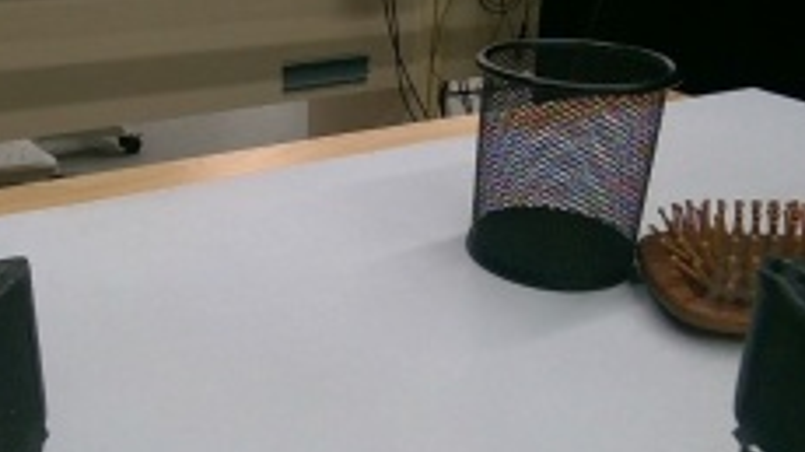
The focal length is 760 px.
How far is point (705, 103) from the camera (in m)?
0.637
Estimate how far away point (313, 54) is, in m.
1.627
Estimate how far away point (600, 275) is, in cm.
35.3
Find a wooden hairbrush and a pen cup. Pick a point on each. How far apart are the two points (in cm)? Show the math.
Wooden hairbrush: at (705, 254), depth ≈ 33.3 cm
Pen cup: at (568, 92), depth ≈ 31.0 cm
Offset across the image ≈ 9.5 cm
Depth offset = 33.3 − 31.0 = 2.3 cm
Straight-line distance = √(offset across the image² + depth offset²) = √(9.5² + 2.3²) = 9.8 cm
